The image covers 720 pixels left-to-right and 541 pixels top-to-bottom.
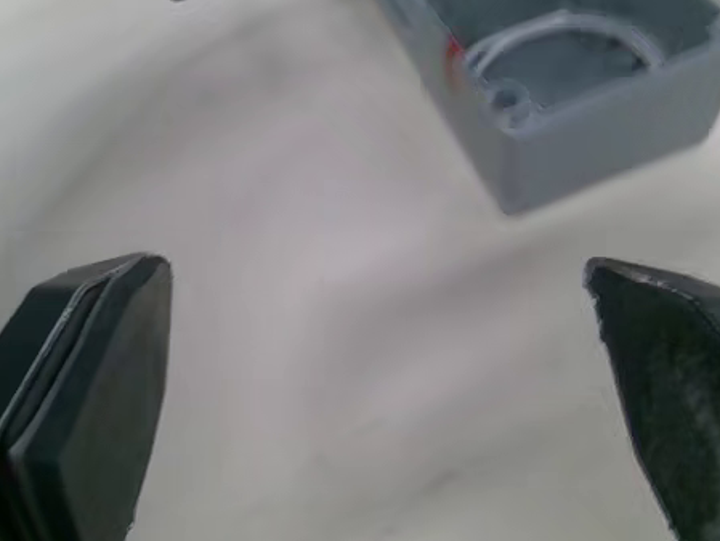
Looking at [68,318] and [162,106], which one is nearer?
[68,318]

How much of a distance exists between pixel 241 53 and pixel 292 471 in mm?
172

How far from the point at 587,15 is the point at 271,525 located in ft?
0.630

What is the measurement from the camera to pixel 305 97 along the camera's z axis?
0.238 metres

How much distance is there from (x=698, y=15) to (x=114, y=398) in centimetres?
19.1

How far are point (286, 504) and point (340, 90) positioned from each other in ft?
0.484

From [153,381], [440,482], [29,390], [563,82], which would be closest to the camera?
[29,390]

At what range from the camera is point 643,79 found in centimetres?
16.3

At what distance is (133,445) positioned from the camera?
76mm

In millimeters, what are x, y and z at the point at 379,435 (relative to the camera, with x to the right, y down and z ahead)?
(5, 43, 167)

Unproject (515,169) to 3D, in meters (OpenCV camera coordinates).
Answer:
(0.042, -0.027, 0.172)

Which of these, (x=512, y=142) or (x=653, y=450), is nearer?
(x=653, y=450)

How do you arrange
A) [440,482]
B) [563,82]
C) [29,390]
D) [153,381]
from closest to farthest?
[29,390]
[153,381]
[440,482]
[563,82]

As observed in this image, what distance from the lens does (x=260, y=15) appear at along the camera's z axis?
10.56 inches

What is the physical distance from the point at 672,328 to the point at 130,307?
6.8cm

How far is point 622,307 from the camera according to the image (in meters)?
0.096

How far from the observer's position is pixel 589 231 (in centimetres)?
18.7

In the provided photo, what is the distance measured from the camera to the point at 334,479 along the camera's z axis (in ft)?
0.541

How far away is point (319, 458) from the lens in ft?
0.553

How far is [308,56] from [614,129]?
127 millimetres

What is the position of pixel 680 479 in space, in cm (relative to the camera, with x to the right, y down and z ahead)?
(3.9, 2.6, 8.0)

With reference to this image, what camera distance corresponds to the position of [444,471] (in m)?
0.157

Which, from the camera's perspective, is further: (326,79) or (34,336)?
(326,79)
